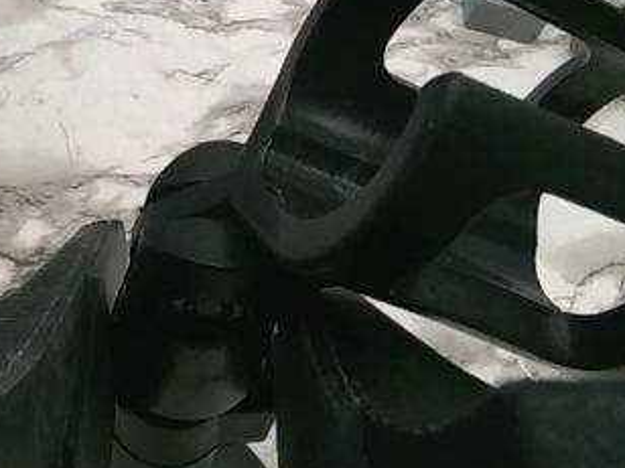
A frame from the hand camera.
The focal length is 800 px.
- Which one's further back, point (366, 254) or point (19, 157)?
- Point (19, 157)
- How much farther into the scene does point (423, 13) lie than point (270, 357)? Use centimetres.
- About 37.3 centimetres
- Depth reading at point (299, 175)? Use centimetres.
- About 10.4 centimetres
